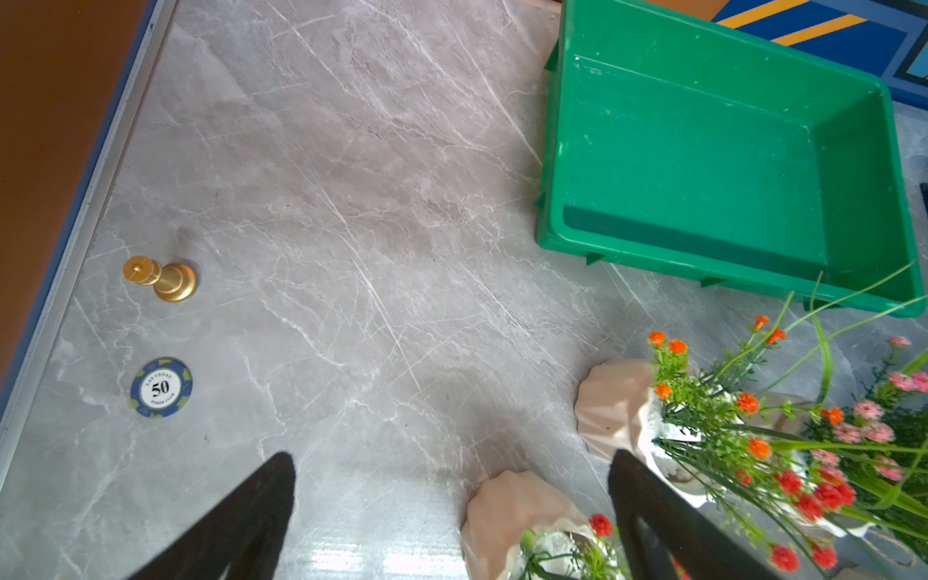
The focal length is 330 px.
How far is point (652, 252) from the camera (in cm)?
26.2
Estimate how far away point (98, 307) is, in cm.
24.8
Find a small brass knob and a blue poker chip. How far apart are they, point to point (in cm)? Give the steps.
Small brass knob: pixel (172, 279), depth: about 24.2 cm
Blue poker chip: pixel (162, 385), depth: about 24.4 cm
Gap across the image: about 7.5 cm
Depth gap = 24.4 - 24.2 = 0.2 cm
Total distance = sqrt(gap across the image^2 + depth gap^2) = sqrt(7.5^2 + 0.2^2) = 7.5 cm
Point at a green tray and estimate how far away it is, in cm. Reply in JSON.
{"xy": [720, 172], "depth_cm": 36.7}
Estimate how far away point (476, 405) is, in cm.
28.0
